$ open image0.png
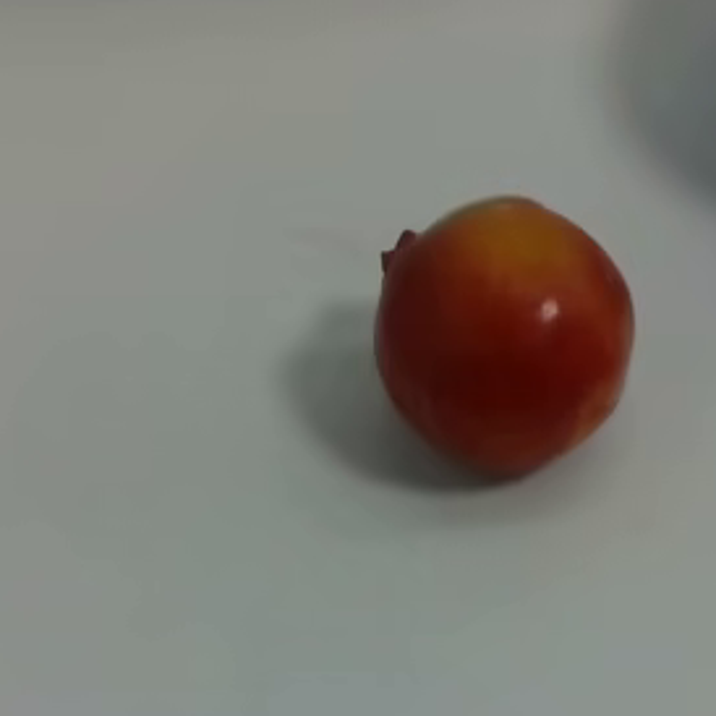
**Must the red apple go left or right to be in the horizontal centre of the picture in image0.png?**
Left.

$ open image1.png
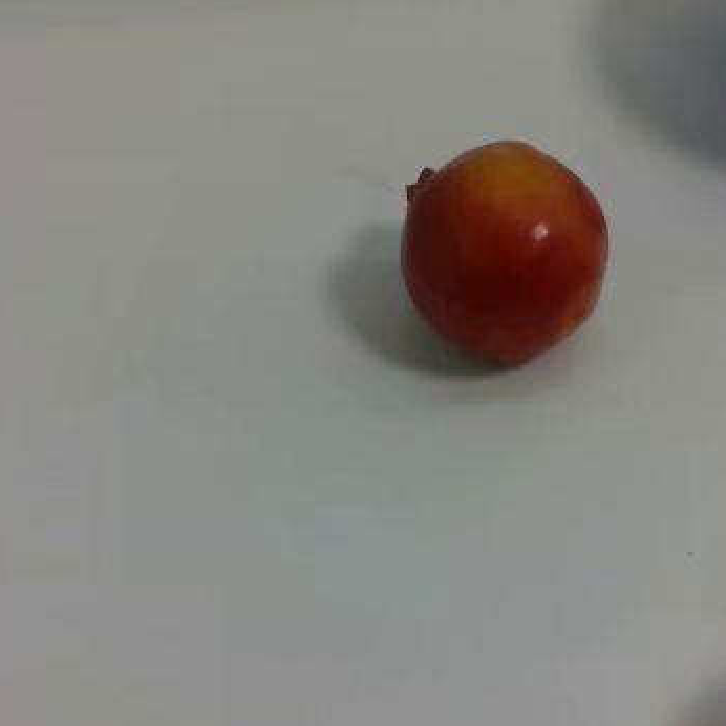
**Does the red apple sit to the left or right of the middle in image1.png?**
Right.

